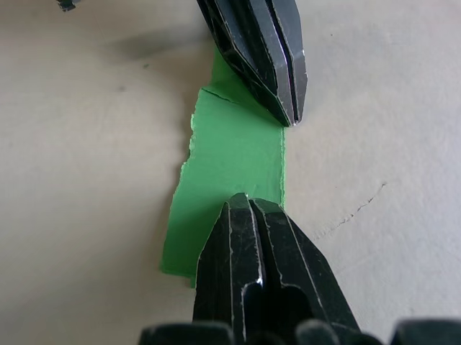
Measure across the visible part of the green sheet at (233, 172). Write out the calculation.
Physical size: about 3.9 cm
Edges: (186, 161), (284, 184)
Apparent size = sqrt((284 - 186)^2 + (184 - 161)^2) = 101 px
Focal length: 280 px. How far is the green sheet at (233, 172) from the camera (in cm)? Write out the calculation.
Depth = focal length * physical size / apparent size = 280 * 3.9 / 101 = 10.8 cm
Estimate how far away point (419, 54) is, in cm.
14.6
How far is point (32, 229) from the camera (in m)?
0.10
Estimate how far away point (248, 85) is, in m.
0.12
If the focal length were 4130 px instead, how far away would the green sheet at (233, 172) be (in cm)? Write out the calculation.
Depth = focal length * physical size / apparent size = 4130 * 3.9 / 101 = 159.5 cm
